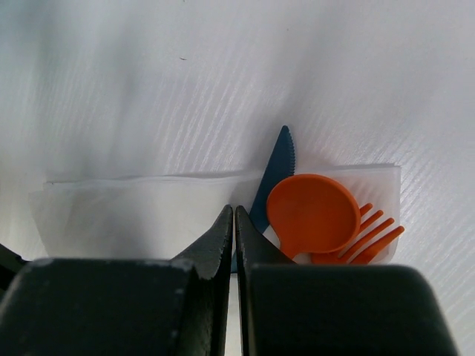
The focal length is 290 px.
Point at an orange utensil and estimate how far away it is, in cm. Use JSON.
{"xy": [314, 216], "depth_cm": 12.9}
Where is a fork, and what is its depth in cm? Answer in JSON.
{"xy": [369, 252], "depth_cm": 13.3}
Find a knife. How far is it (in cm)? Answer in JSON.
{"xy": [280, 165], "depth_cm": 13.4}
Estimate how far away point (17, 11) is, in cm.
15.2
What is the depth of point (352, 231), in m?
0.125
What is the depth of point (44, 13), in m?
0.149
